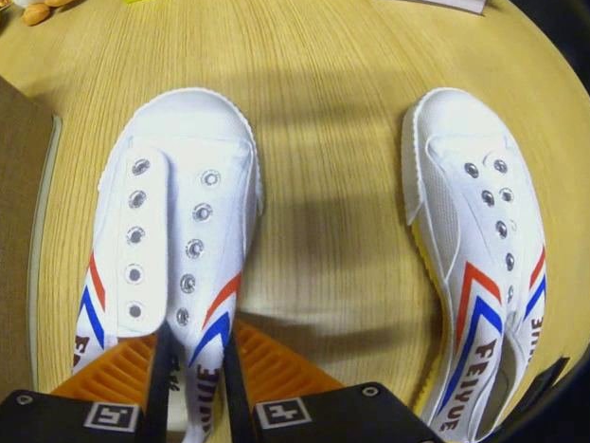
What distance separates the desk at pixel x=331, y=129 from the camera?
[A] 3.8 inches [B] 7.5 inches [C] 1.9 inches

B

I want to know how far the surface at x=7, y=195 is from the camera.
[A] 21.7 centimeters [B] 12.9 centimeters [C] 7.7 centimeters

B

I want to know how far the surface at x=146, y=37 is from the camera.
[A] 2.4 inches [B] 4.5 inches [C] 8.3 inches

C

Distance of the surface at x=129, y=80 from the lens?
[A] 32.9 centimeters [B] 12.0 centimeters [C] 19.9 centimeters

C

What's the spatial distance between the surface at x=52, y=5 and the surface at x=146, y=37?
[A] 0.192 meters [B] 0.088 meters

A

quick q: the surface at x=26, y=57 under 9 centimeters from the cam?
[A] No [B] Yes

A

